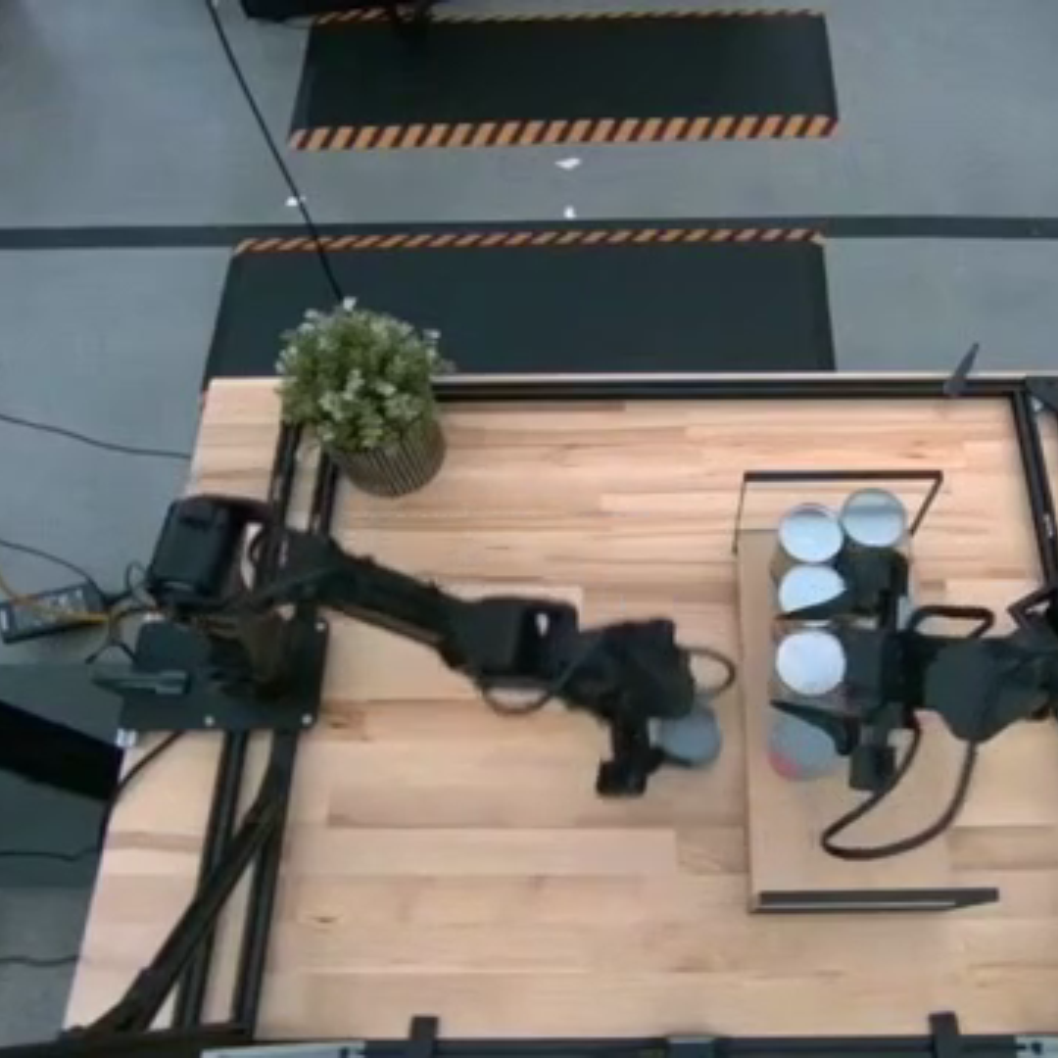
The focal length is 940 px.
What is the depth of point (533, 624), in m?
0.820
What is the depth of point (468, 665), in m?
0.797
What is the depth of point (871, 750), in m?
0.682
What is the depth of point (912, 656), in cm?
66.0
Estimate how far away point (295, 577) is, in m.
0.679
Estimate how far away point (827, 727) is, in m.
0.714
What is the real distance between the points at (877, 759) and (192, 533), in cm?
52.5
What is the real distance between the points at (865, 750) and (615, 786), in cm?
27.3
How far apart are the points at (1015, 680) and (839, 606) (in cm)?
17.4
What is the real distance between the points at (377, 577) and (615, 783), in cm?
29.7
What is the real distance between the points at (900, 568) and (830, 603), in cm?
6.1
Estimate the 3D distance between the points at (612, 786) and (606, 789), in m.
0.009
